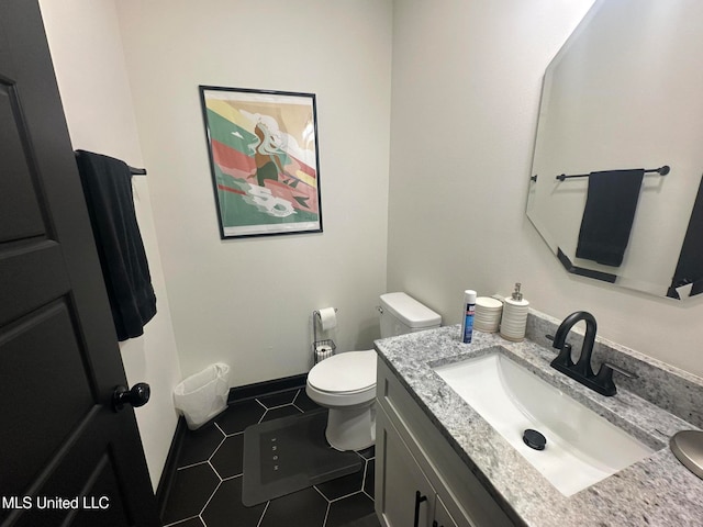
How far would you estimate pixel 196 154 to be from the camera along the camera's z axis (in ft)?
5.25

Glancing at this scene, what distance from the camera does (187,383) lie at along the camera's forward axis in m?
1.78

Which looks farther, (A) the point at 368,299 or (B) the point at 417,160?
(A) the point at 368,299

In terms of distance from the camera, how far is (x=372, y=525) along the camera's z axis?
4.16 feet

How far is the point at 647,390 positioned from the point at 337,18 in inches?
87.3

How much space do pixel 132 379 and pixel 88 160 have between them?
86 centimetres

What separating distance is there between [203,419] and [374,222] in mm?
1718

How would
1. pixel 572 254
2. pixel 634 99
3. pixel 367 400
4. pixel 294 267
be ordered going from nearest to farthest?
pixel 634 99
pixel 572 254
pixel 367 400
pixel 294 267

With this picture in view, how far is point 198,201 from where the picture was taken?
1.66 metres

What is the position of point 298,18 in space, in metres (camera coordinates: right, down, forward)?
(-0.31, -1.42, 1.61)

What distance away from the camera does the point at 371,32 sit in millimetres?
1762

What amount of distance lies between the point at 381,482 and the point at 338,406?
1.33 ft

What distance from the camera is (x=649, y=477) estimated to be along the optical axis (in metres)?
0.54

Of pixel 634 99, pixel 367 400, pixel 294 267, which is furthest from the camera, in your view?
pixel 294 267

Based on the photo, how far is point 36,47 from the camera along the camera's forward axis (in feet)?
1.81

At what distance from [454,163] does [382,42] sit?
1064 millimetres

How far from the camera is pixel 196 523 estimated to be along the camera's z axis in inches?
50.7

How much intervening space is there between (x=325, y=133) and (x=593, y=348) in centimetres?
172

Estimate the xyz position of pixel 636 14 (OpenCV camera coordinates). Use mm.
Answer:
(729, -637, 714)

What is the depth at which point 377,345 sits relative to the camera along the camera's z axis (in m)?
1.04

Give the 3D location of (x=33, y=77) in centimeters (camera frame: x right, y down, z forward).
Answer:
(-61, -36, 54)

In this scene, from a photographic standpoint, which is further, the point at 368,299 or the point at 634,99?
the point at 368,299

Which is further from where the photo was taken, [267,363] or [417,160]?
[267,363]
